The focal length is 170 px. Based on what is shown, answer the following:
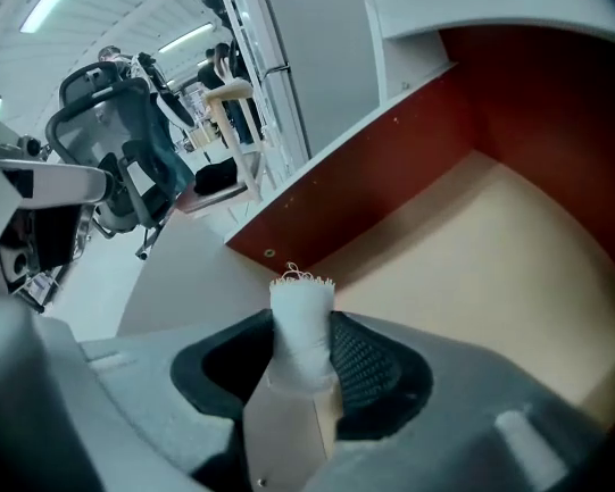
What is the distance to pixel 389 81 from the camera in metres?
0.093

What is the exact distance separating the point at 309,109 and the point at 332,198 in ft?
1.344

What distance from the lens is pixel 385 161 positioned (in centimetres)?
13.4

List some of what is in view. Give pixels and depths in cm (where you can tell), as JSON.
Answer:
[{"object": "open desk drawer", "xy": [488, 268]}, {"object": "small white roll", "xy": [301, 320], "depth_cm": 10.3}]

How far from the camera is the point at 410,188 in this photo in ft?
0.519

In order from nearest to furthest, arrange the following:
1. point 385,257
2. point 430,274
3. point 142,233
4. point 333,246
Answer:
point 430,274, point 385,257, point 333,246, point 142,233

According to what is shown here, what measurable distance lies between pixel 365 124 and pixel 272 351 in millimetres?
177

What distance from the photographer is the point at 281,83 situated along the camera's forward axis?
32.2 cm

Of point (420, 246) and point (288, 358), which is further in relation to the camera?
point (420, 246)

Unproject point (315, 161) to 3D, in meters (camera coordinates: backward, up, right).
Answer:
(-0.127, 0.067, 0.007)

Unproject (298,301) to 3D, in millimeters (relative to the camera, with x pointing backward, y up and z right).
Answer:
(-104, -34, -5)

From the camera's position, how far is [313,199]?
14.9cm

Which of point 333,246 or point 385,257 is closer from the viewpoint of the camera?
point 385,257

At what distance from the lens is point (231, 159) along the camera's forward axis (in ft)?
2.051

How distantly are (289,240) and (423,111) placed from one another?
0.571ft

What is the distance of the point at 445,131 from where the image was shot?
0.383 feet

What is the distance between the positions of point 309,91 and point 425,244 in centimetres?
47.2

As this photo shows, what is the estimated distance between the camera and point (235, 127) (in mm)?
2333
